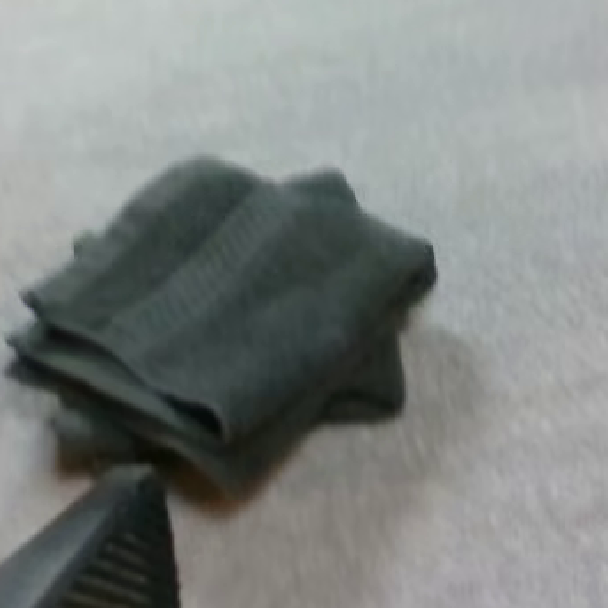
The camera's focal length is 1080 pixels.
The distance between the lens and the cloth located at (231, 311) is 472 mm.
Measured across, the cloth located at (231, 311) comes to 162 mm.
